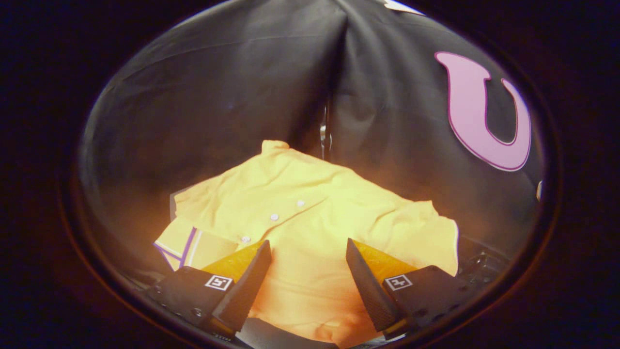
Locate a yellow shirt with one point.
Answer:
(310, 214)

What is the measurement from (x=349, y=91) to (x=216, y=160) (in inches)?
20.73

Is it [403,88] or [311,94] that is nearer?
[403,88]

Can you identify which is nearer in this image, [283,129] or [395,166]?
[395,166]

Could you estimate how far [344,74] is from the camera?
408 mm

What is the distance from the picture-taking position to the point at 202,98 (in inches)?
12.73

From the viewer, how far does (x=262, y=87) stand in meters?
0.41

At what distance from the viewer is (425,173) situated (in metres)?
0.37

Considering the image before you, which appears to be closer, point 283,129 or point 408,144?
point 408,144

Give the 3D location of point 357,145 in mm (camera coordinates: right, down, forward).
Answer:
(157, -144, 540)

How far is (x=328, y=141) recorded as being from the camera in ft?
2.04

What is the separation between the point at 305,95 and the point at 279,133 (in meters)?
0.18

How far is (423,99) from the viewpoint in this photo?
0.27 meters

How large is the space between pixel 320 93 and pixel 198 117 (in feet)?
1.39

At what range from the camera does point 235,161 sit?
1.684ft

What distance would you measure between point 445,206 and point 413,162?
0.18 metres

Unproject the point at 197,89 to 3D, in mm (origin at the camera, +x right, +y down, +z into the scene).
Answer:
(-347, -311, 294)

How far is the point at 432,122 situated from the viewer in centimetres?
28.3
